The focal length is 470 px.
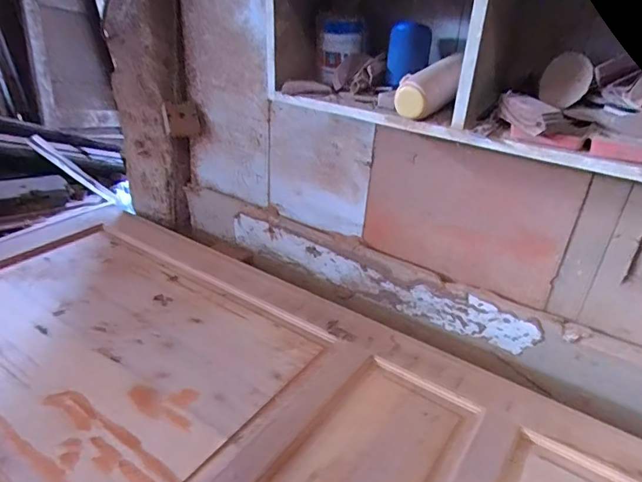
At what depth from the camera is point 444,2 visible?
858 millimetres

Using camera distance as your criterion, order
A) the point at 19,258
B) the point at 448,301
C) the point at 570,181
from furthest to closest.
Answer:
the point at 19,258 > the point at 448,301 > the point at 570,181

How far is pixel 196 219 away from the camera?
1.554m

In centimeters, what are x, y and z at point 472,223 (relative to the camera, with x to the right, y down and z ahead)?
(33.7, -4.0, 104.0)

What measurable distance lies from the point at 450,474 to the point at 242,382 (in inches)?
16.05

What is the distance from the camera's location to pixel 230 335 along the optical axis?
1.043 metres

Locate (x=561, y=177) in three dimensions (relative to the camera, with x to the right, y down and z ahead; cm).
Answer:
(46.1, -12.1, 89.8)

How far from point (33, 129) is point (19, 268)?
47.29 inches

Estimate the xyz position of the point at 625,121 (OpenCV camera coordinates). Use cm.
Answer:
(43.1, -17.0, 66.4)

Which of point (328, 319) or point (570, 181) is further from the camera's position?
point (328, 319)

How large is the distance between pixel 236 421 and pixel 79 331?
0.460 m

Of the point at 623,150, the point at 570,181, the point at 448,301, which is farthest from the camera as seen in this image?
the point at 448,301

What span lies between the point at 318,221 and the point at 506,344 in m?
0.583

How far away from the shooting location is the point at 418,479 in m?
0.754

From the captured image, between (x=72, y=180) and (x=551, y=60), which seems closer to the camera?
(x=551, y=60)

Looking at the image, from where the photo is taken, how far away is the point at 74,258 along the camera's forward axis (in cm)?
133.4

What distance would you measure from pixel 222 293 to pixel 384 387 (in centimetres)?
48.1

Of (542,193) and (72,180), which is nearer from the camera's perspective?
(542,193)

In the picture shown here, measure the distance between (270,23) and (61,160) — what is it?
1.727m

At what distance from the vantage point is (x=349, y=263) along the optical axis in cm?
128.8

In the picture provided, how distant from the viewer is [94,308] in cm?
113.4

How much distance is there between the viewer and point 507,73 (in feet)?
2.683

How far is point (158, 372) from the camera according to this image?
0.918 meters
